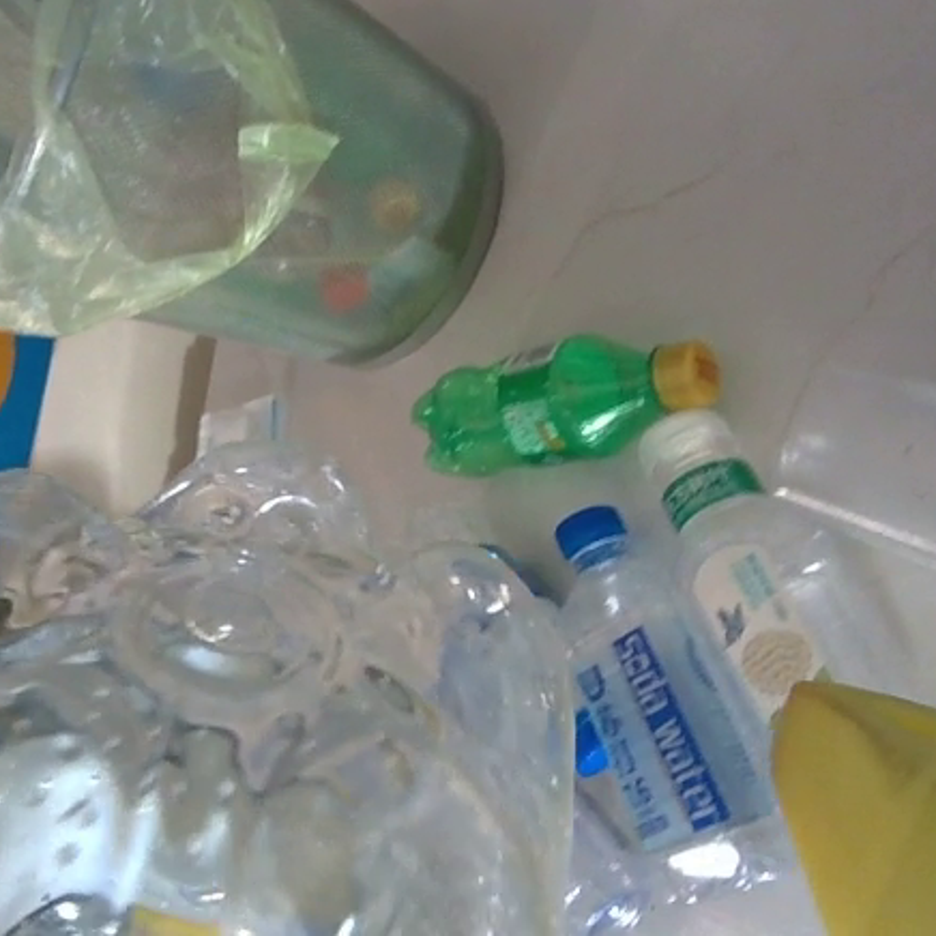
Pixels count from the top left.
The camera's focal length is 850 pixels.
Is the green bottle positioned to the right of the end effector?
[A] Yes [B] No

[A]

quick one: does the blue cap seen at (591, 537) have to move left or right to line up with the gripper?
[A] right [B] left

[B]

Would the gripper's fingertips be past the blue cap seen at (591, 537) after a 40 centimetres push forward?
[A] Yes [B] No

[A]

